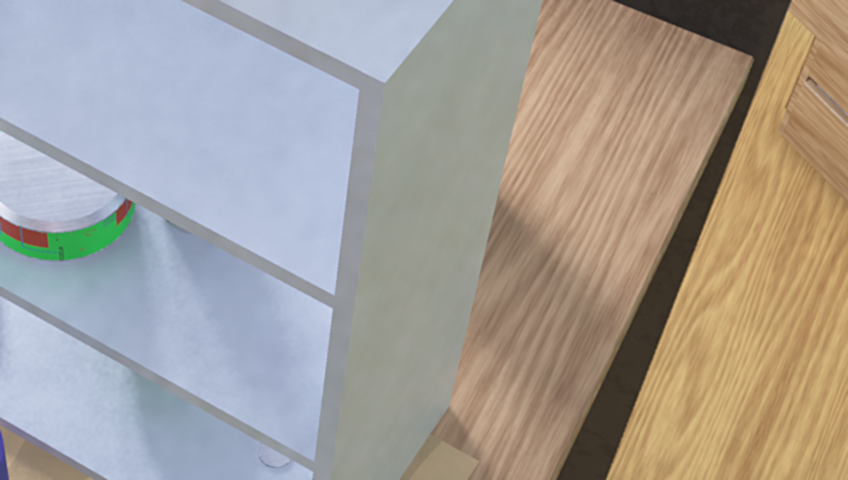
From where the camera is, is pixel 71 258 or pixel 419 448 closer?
pixel 71 258

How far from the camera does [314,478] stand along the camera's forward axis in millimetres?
925

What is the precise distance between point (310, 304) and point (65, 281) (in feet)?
0.45

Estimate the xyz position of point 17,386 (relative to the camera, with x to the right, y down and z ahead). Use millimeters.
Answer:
(-254, 92, 1094)

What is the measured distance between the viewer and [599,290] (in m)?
1.20

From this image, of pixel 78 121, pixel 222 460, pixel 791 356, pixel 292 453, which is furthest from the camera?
pixel 791 356

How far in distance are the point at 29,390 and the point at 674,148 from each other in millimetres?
502

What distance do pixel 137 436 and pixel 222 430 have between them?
5.2 centimetres

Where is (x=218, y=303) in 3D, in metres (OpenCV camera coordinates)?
(-0.114, 0.035, 0.967)

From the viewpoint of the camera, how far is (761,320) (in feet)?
7.01

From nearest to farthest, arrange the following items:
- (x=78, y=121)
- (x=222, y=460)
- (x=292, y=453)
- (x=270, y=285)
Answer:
1. (x=78, y=121)
2. (x=292, y=453)
3. (x=270, y=285)
4. (x=222, y=460)

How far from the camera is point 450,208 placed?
2.868ft

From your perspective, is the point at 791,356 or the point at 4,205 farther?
the point at 791,356

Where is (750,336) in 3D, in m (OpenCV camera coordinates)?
(0.396, 0.117, 2.120)

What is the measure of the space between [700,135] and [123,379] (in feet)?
1.55

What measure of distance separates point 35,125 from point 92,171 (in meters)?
0.04

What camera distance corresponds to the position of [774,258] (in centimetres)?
219.9

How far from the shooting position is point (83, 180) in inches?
37.98

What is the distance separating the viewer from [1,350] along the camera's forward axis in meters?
1.11

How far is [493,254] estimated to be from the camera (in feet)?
3.98

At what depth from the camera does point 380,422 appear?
3.160 feet

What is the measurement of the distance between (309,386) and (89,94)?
201 millimetres
